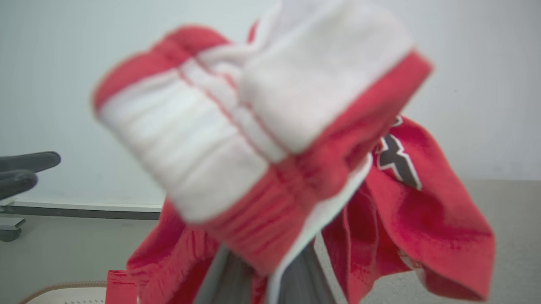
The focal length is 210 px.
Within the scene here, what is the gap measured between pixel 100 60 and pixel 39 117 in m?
0.298

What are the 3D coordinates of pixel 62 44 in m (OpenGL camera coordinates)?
(-0.575, 0.345, -0.534)

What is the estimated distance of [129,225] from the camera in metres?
0.787

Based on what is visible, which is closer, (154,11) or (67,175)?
(154,11)

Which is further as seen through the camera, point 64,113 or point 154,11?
point 64,113

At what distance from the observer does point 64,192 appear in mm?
738

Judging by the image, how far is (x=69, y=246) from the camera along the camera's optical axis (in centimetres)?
67.9

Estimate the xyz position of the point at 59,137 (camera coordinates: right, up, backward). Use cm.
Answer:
(-68.9, 10.5, -64.6)

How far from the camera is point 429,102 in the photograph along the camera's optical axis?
0.640 meters

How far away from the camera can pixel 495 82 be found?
0.606 metres

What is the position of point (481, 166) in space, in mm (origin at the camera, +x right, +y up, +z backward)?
(817, 8, -754)

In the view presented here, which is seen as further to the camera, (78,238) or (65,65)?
(78,238)

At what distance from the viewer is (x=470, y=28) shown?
0.539 metres

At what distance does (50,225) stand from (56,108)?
47.1cm

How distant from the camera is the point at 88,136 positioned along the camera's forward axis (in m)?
0.651

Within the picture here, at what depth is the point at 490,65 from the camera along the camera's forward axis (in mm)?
582

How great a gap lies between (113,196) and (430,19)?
1.167 meters

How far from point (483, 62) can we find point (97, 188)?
4.424ft

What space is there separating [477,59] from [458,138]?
0.255 metres

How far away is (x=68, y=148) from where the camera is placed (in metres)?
0.665

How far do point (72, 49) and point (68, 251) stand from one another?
0.637 m
